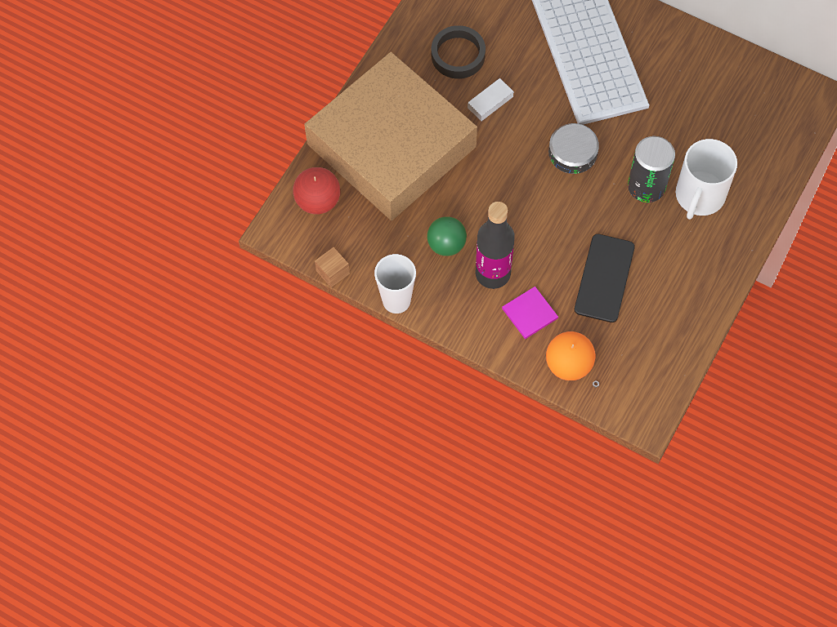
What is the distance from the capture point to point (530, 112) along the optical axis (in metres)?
2.860

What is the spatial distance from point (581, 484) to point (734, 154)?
3.312 feet

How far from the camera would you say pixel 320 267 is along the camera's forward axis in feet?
8.851

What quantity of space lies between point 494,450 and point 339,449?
1.094 ft

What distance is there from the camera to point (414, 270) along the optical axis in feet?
8.584

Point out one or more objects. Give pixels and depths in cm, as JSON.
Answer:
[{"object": "can", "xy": [573, 148], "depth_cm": 279.0}, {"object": "block", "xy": [490, 100], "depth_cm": 284.9}]

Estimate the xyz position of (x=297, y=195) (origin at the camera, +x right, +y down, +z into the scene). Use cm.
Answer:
(-20.3, -19.9, 273.5)

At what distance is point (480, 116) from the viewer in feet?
9.325

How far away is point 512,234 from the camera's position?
259.6cm

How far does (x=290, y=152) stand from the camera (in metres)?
3.794

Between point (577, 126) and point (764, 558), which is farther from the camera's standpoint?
point (764, 558)

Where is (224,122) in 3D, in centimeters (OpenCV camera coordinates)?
(-45.8, -45.1, 382.7)

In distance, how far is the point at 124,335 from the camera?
3.611 metres

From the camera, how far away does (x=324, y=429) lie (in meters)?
3.519

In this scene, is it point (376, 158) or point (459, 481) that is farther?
point (459, 481)

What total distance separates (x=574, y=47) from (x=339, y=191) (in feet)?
1.676

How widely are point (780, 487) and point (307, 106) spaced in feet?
4.597

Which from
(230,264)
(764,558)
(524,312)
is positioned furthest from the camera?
(230,264)
